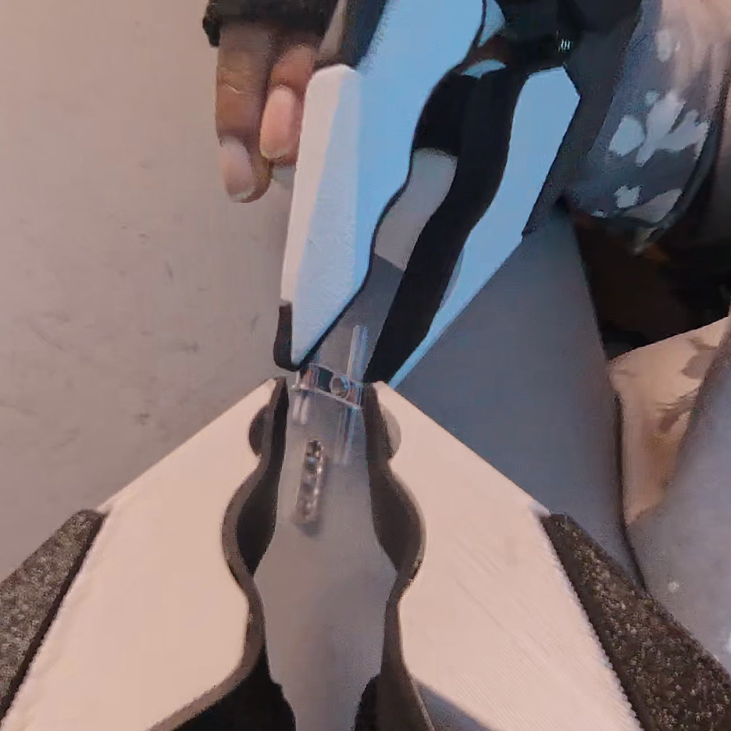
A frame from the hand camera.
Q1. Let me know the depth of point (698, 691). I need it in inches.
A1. 3 inches.

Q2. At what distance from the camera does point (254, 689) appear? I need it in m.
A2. 0.07 meters.

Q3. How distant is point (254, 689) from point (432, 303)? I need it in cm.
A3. 12 centimeters.

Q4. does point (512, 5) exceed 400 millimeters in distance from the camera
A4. No.

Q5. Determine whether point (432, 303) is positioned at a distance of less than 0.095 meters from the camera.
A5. No.

